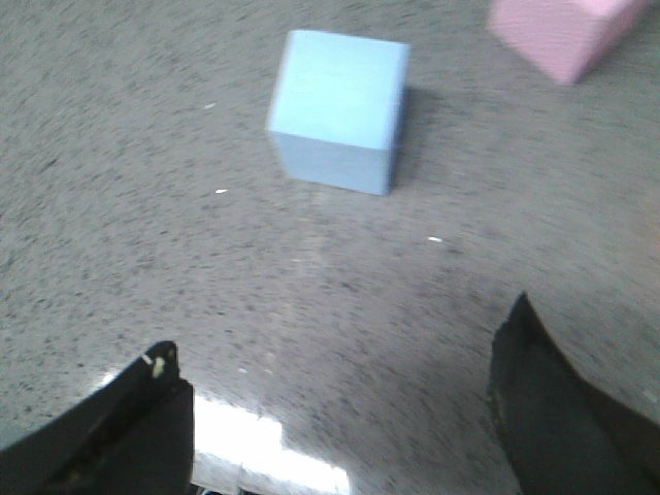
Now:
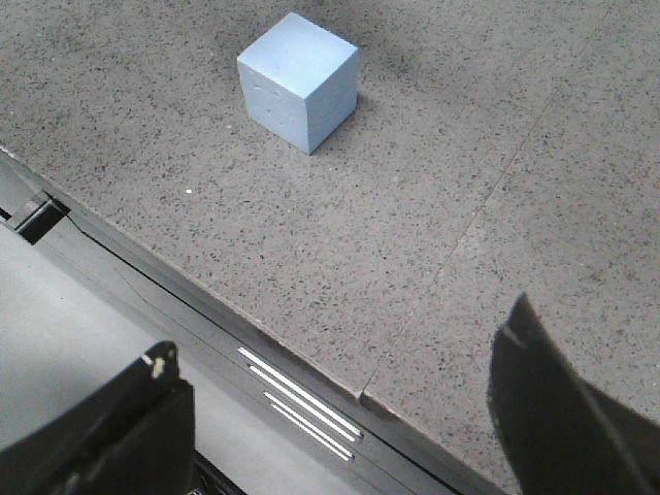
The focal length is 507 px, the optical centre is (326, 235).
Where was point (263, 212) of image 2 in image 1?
[63, 309]
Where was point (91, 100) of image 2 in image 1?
out of view
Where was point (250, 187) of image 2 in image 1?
[38, 281]
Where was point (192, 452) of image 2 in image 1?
on the gripper
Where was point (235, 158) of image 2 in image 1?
[10, 249]
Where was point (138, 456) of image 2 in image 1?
on the gripper
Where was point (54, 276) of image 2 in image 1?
out of view
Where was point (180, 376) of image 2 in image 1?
on the gripper
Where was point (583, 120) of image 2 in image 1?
hidden
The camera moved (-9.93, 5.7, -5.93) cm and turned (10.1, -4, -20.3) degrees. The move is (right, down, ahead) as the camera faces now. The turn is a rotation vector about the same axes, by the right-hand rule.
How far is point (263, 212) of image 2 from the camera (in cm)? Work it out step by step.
Same point in image 1: (63, 309)
Lens distortion: small
Without the rotation = (63, 309) rotated by (-10.1, 4, 20.3) degrees = (75, 307)
Shift in x = 75 - 263 = -188 px
Pixels from centre = 75 - 326 = -251 px
Depth = (focal length * move right - pixels from centre * move ahead) / shift = (507 * (-9.93) - (-251) * (-5.93)) / (-188) = (-5034.51 - 1488.43) / (-188) = -6522.94 / (-188) = 34.7 cm
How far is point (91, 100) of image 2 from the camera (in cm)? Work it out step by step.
Same point in image 1: out of view, so can't triangulate
Depth by eye ~ 40.1 cm
